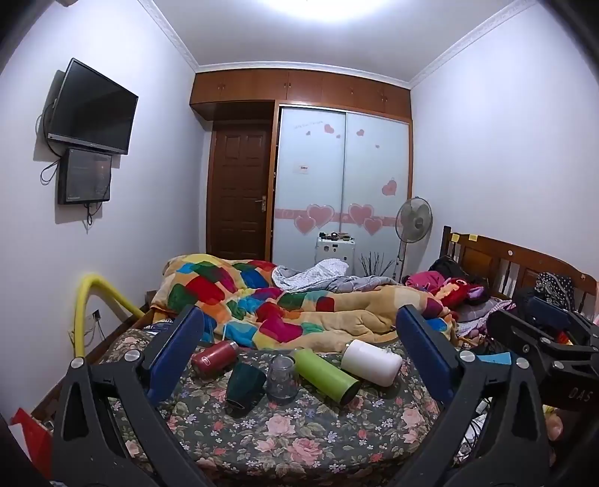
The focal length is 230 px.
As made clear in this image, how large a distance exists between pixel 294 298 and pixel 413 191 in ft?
6.51

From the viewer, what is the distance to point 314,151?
225.0 centimetres

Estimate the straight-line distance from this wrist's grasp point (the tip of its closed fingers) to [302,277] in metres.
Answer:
1.17

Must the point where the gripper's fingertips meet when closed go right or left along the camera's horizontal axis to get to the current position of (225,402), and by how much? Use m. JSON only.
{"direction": "left", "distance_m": 0.156}

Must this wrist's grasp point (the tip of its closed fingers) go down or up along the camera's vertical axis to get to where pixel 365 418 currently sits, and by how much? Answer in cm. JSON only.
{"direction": "down", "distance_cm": 32.1}

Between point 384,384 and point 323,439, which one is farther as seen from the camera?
point 384,384

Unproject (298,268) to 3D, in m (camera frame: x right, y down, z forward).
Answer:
(-0.021, 0.282, 2.439)

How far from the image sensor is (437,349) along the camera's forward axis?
7.3 cm

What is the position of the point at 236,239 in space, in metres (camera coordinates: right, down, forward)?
(-0.845, -0.019, 2.964)

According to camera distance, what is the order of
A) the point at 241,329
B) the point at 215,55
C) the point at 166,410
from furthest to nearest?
the point at 215,55
the point at 241,329
the point at 166,410

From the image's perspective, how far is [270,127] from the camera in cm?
272.2

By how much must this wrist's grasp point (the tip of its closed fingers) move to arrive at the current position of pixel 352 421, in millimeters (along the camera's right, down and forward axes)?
(103, 320, 214)

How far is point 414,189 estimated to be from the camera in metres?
2.26

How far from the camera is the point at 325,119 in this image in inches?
86.00

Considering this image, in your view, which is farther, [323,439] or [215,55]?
[215,55]

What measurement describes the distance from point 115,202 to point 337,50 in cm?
232.8

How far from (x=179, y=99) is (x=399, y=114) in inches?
94.36

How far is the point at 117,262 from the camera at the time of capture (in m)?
1.23

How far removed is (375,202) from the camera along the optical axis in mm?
2345

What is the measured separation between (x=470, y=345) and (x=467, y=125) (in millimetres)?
1545

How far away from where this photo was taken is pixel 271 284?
1254mm

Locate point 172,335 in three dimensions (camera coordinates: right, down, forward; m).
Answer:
(-0.054, 0.040, 0.081)

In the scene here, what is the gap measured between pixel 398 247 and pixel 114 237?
104.28 inches

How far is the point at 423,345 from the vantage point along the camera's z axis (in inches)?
3.23

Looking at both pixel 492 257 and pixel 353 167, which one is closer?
pixel 492 257

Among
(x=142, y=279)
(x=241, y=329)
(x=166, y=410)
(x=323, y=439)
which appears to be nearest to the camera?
(x=323, y=439)

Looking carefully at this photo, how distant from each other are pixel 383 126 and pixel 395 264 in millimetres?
1495
